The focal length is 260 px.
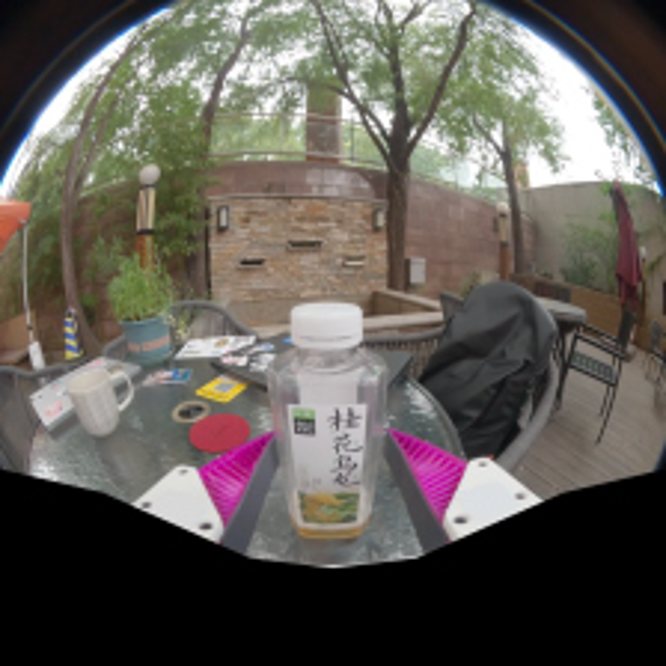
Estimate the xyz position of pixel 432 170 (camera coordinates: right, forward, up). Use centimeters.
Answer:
(156.2, 334.1, 256.2)

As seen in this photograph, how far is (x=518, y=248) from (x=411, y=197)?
2.286 m

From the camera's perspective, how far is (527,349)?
16.08 inches

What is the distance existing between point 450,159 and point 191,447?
486.0 centimetres

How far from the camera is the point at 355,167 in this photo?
3099mm

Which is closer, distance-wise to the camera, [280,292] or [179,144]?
[179,144]

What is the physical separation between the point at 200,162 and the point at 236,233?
1065 mm

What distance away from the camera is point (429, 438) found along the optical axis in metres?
0.311

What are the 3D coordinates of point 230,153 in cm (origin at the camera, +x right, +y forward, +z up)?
(-132.4, 250.9, 226.7)

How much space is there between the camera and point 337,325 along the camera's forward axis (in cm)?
10.4

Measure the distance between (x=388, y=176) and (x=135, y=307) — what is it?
143.69 inches

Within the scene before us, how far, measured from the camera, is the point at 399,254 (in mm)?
3508

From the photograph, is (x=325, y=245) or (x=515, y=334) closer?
(x=515, y=334)

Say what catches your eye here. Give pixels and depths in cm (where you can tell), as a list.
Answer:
- potted plant (138,292): 48.1 cm
- dark bag (492,364): 46.5 cm
- white mug (99,393)
- clear plastic bottle (328,432)
- brick wall (298,245): 320.6 cm
- white cap (328,316)

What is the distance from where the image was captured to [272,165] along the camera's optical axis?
2.763 metres

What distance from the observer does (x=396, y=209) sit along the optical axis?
3.285 m

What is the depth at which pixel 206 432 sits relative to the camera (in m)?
0.313

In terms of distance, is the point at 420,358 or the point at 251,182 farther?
the point at 251,182
